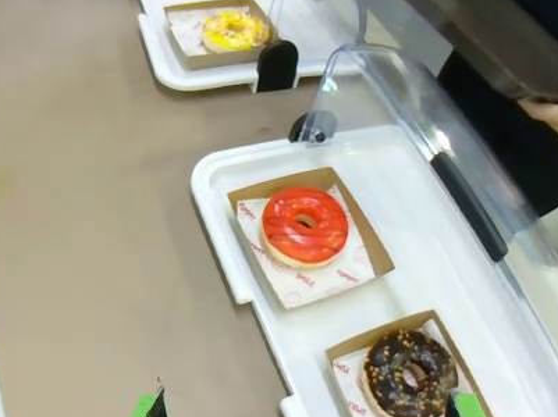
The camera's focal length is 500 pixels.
need width of the red glazed donut @ x=302, y=220
(Unit: centimeters) Return JSON.
Answer: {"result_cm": 8.7}
